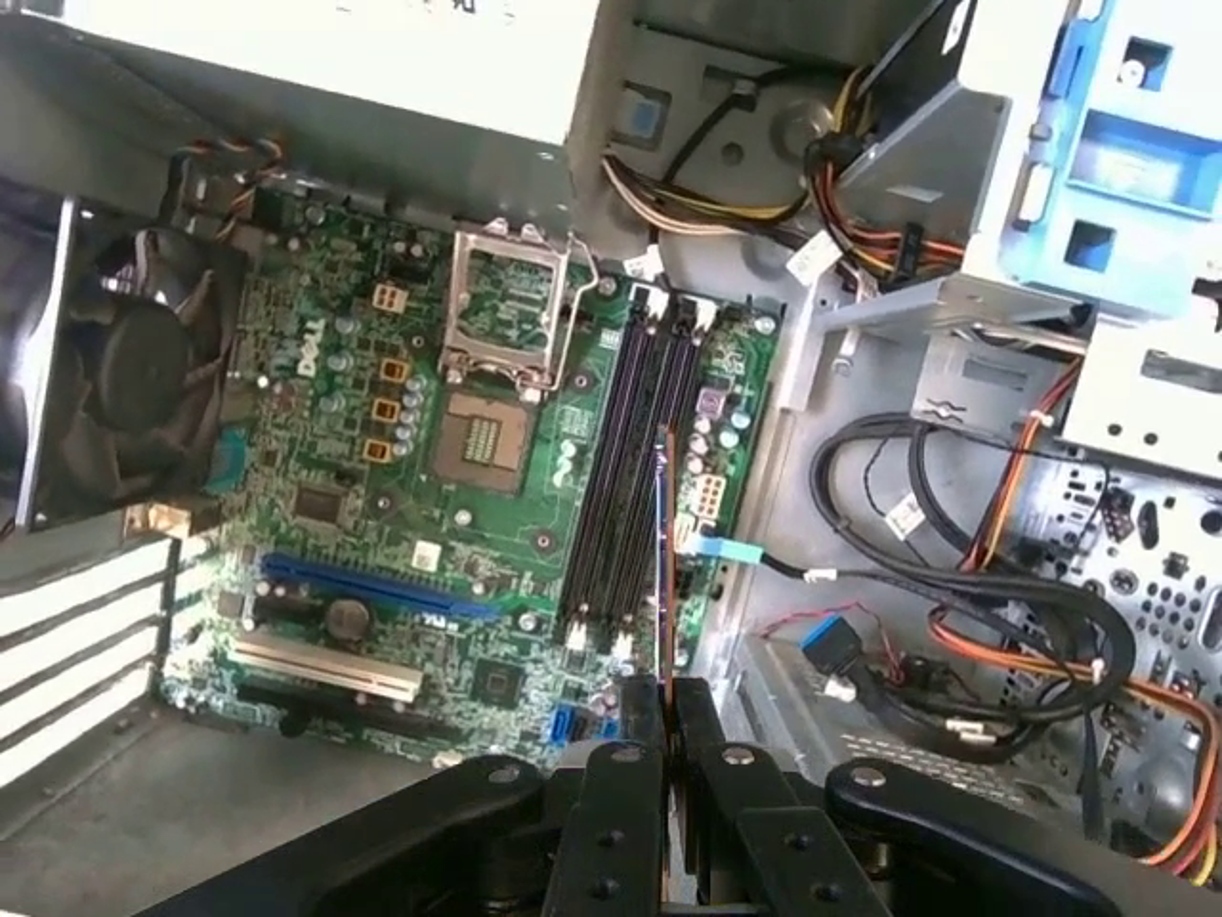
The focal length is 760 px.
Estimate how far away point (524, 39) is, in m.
0.19
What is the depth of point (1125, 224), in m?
0.18
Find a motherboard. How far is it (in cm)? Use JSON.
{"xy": [426, 572], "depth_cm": 35.1}
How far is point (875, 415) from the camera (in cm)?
34.9
